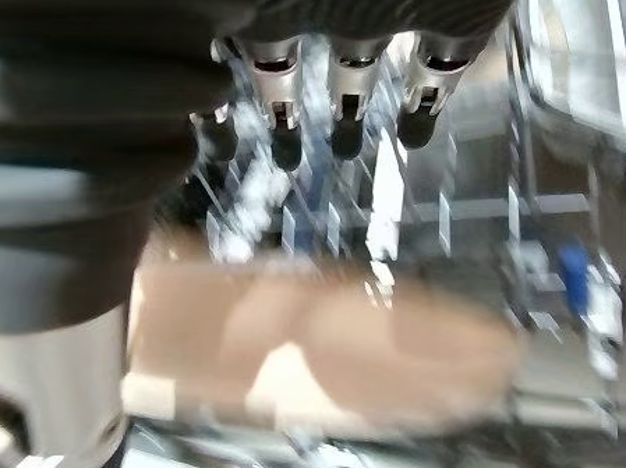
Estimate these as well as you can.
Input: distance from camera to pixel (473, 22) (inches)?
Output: That's 3.4 in.
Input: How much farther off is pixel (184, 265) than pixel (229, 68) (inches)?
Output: The gap is 3.2 in.
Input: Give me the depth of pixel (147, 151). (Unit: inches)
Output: Pixel (147, 151) sits about 2.3 in away.
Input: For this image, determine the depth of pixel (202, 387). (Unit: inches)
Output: About 5.1 in.
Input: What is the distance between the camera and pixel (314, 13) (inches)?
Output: 3.1 in.
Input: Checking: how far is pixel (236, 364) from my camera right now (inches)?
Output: Its depth is about 5.1 in.
